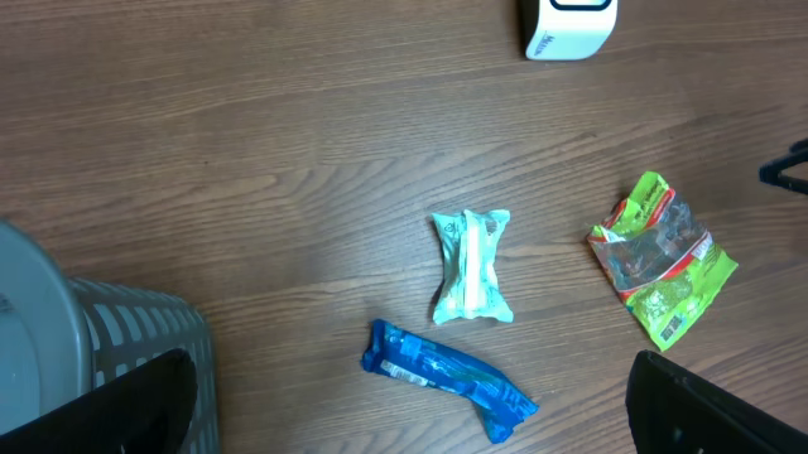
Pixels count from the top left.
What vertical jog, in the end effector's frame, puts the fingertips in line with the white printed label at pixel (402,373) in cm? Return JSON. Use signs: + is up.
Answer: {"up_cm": -23.3}
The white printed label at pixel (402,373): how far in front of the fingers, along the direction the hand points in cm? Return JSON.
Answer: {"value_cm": 22.6}
